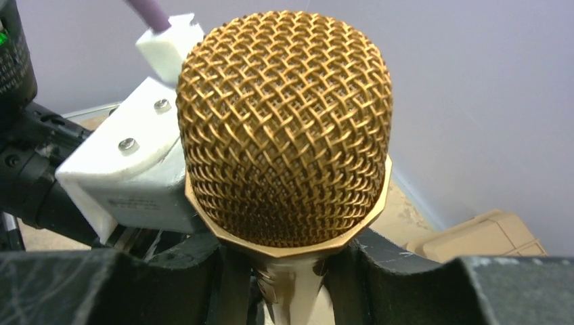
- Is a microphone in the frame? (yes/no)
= Yes.
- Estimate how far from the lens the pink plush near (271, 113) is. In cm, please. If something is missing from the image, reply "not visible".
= not visible
